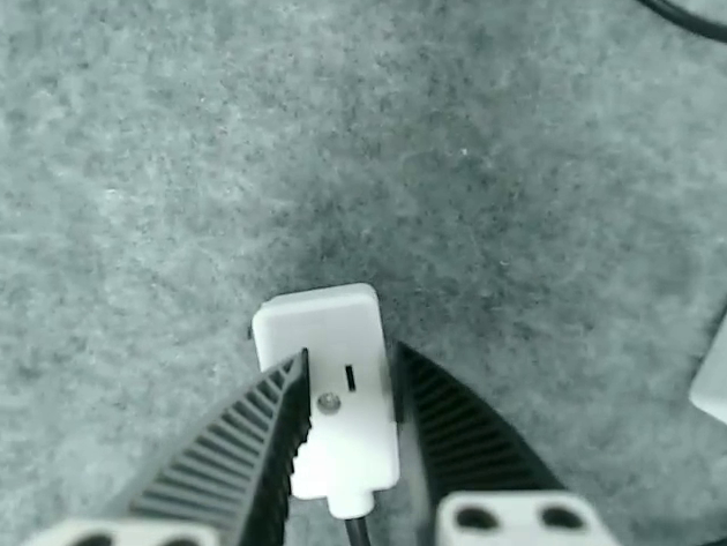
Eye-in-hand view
[request] Work out which of the point at (725, 333) and the point at (429, 404) is closer to the camera. Reply in plain English.
[reply] Of the point at (429, 404) and the point at (725, 333), the one nearer the lens is the point at (429, 404).
[request] So how far away from us is the point at (615, 449) in this picture? Use inches. Reply in plain English.
[reply] Measured from the camera, the point at (615, 449) is 6.0 inches away.
[request] Work out how far the point at (390, 99) is from the camera's viewpoint. Use inches. Reply in plain English.
[reply] The range from the camera to the point at (390, 99) is 5.3 inches.
[request] The point at (725, 333) to the point at (429, 404), how far? Use inches. Reply in plain English.
[reply] The 3D distance between the point at (725, 333) and the point at (429, 404) comes to 3.9 inches.
[request] Next, the distance between the point at (22, 148) and the point at (615, 449). Use inches. Reply in plain English.
[reply] The direct distance between the point at (22, 148) and the point at (615, 449) works out to 7.1 inches.
[request] Please tell me the depth of the point at (22, 148) as seen from the camera. Use inches. Reply in plain English.
[reply] The distance from the camera to the point at (22, 148) is 5.1 inches.
